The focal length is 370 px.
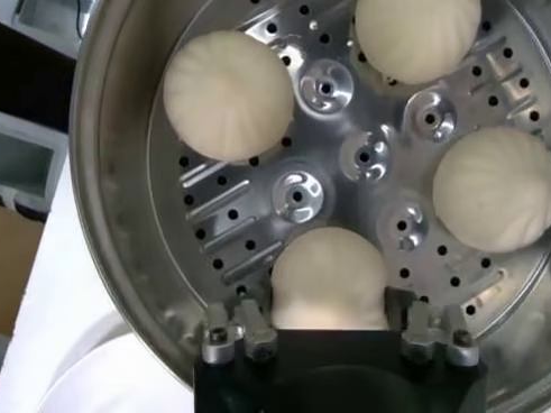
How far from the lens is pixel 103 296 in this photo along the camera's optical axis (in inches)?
16.06

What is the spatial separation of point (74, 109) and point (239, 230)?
114 mm

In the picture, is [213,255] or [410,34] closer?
[410,34]

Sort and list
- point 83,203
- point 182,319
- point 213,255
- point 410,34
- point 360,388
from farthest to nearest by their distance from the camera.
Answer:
1. point 213,255
2. point 182,319
3. point 410,34
4. point 83,203
5. point 360,388

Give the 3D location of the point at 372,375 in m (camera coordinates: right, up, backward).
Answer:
(0.035, -0.062, -0.131)

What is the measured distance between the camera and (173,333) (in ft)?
0.640

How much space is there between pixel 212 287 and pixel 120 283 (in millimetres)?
75

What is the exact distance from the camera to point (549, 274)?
8.27 inches

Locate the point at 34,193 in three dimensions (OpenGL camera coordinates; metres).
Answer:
(-0.588, 0.031, -0.954)

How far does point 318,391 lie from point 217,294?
0.433ft

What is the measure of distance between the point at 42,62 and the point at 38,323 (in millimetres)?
618

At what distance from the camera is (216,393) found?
5.09 inches

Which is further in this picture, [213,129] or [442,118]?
[442,118]

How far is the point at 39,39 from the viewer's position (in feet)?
2.929

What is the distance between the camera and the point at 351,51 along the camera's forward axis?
0.236 metres

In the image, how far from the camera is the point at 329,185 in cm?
24.0

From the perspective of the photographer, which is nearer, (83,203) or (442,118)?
(83,203)

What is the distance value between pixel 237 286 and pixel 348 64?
0.164 meters

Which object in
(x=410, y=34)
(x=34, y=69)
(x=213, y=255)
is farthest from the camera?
(x=34, y=69)

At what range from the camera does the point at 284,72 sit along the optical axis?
0.216 m

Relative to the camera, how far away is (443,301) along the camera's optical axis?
23.5 cm

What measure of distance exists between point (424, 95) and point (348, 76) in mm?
52

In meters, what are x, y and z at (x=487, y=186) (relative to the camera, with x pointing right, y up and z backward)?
(0.119, 0.011, -0.195)
